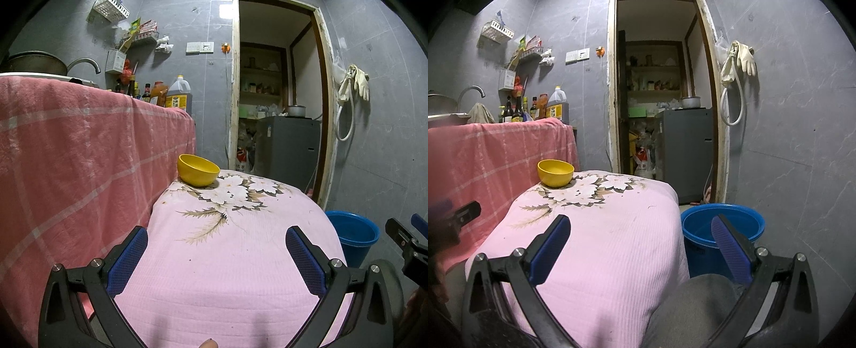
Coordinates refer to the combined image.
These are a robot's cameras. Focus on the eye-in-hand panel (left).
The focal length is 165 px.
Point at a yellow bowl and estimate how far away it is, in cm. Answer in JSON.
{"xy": [198, 173], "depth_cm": 46.6}
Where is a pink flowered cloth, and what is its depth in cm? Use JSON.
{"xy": [235, 262], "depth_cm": 22.5}
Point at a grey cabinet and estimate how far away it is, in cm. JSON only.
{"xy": [288, 150], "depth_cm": 130.1}
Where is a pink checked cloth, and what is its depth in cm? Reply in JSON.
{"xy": [80, 166], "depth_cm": 14.5}
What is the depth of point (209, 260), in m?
0.228
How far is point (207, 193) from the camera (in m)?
0.460
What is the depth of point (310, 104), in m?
1.416
